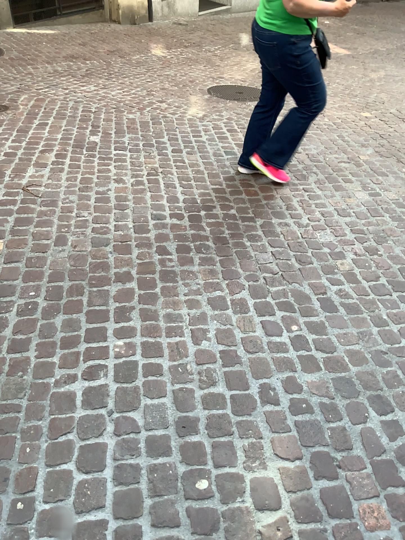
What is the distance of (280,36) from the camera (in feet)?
7.89

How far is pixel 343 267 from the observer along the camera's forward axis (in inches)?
93.8

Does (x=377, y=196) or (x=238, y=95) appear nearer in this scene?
(x=377, y=196)

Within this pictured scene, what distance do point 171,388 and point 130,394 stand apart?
0.50ft

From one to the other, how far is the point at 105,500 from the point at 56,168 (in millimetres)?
2205

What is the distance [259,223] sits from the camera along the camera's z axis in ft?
8.70

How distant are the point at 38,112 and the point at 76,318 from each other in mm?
2640

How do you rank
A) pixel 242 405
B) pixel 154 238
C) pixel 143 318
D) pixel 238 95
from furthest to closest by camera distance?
1. pixel 238 95
2. pixel 154 238
3. pixel 143 318
4. pixel 242 405

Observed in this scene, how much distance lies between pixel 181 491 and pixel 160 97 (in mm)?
3990

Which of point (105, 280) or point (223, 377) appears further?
point (105, 280)

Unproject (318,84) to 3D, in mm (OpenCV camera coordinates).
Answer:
(679, -1086, 2645)

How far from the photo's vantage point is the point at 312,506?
138 cm

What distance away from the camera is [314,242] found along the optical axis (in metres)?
2.54

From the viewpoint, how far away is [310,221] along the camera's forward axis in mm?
2723

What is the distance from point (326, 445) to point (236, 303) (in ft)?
2.46

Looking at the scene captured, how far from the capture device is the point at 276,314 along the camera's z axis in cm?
206

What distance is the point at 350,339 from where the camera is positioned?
1970 millimetres

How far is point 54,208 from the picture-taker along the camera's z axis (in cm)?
257

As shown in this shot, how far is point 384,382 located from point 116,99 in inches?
144

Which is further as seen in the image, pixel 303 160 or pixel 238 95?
pixel 238 95

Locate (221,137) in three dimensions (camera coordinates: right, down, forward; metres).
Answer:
(0.15, -1.09, 3.72)

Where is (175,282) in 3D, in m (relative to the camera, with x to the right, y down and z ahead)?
(-0.14, 0.07, 2.16)

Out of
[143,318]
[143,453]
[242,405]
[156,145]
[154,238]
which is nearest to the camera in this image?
[143,453]
